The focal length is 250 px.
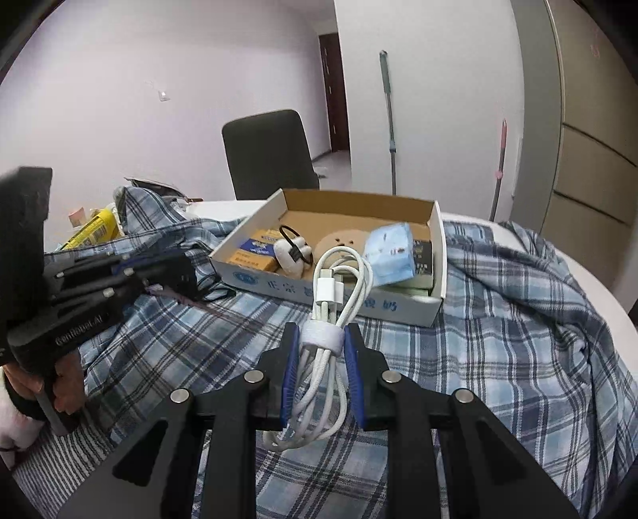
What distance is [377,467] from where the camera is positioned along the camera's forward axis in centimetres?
11.7

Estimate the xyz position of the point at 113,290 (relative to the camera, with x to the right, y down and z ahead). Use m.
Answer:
(-0.117, 0.014, 0.104)

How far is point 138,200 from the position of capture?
0.966ft

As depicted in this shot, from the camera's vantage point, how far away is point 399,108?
1.01m

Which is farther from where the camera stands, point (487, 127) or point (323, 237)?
point (487, 127)

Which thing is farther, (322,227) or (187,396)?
(322,227)

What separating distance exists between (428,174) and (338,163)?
2451 mm

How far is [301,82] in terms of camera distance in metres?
2.73

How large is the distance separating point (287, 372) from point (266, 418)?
0.88 inches

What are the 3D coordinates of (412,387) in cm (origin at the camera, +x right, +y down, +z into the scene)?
(3.2, 4.1, 7.2)

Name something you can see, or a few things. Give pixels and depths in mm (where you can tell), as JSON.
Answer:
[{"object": "orange-and-blue carton", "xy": [255, 249], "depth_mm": 293}, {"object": "blue plaid cloth", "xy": [499, 319], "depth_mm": 189}, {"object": "bundled white charging cable", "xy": [337, 287]}]

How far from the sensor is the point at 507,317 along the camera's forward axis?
0.19m

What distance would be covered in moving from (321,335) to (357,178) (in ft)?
4.58

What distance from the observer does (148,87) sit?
1.07 m

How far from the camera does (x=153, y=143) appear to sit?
1.31 metres

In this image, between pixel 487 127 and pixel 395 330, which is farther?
pixel 487 127

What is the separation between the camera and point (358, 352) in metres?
0.10

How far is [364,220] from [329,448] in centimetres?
29.8
